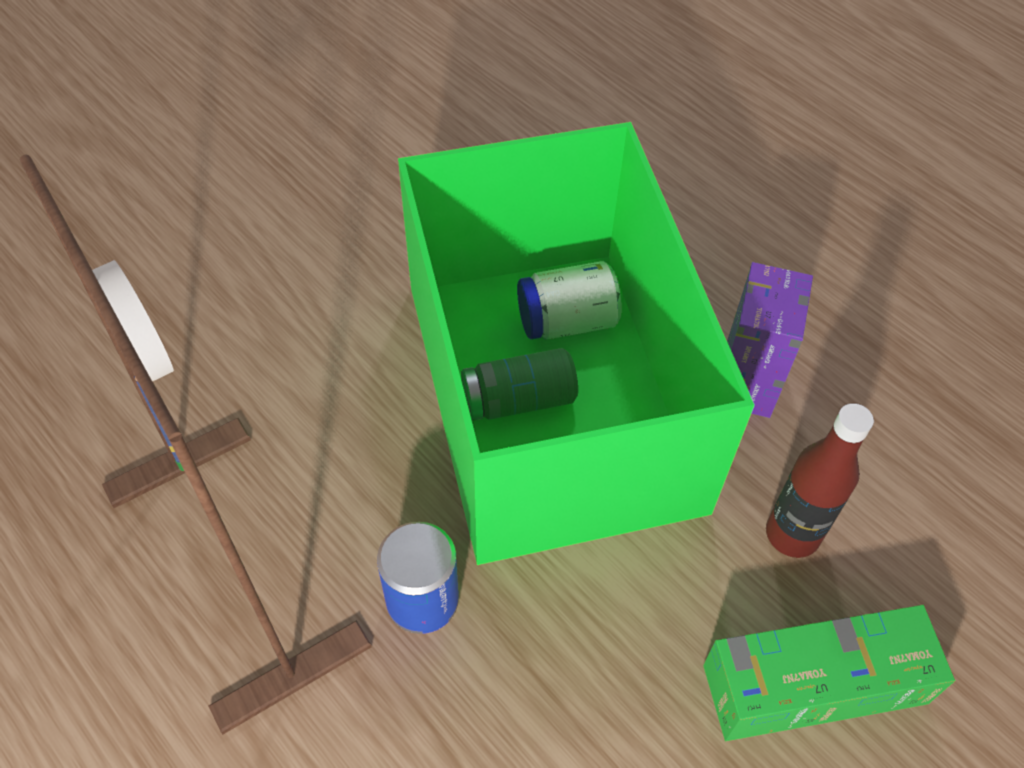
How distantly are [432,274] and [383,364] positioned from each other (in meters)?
0.235

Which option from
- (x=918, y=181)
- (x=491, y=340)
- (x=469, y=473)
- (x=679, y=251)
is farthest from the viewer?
(x=918, y=181)

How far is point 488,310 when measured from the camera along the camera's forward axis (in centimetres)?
127.8

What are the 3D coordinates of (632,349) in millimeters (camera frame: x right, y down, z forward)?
(144, -41, 1249)

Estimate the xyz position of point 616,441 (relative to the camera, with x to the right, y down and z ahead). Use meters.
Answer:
(0.094, 0.052, 0.944)

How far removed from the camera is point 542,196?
47.60 inches

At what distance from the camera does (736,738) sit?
3.266 ft

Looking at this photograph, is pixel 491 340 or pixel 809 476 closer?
pixel 809 476

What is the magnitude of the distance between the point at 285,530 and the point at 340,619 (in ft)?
0.392

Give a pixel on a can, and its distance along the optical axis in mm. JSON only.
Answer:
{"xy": [419, 577], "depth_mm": 968}

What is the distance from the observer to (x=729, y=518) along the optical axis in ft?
3.707

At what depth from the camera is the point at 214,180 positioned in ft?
4.581

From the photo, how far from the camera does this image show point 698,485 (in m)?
1.063

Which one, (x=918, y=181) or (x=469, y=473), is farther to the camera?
(x=918, y=181)

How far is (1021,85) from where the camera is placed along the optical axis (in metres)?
1.530

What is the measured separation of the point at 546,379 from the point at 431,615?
0.292 metres

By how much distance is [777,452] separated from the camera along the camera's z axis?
117.7cm

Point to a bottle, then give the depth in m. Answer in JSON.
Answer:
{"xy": [819, 486], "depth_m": 0.988}

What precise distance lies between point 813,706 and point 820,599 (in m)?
0.158
